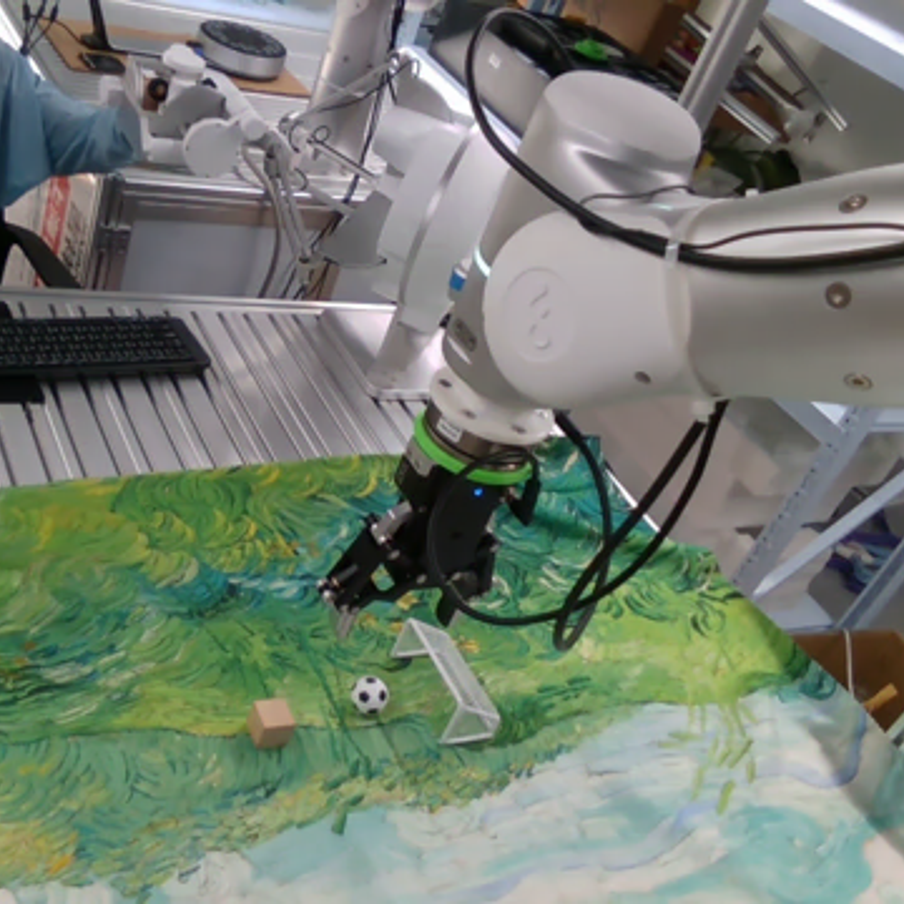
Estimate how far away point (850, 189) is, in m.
0.46
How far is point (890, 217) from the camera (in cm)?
43.4
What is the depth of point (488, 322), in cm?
58.7
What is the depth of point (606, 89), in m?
0.64
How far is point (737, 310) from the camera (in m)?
0.48
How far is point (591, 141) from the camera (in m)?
0.64
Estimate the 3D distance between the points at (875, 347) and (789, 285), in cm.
4.1
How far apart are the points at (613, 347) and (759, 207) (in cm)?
8.7
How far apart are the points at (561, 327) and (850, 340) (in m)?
0.14
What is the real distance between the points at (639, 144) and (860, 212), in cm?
19.9
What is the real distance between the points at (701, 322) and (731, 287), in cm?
2.1
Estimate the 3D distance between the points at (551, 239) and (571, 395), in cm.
7.6
